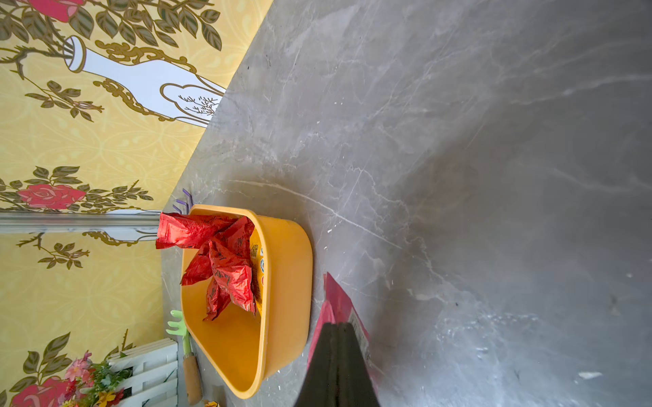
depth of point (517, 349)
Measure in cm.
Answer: Close to 13 cm.
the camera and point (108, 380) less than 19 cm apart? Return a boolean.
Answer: false
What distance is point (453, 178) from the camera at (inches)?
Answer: It's 6 in away.
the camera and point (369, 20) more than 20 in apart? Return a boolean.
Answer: false
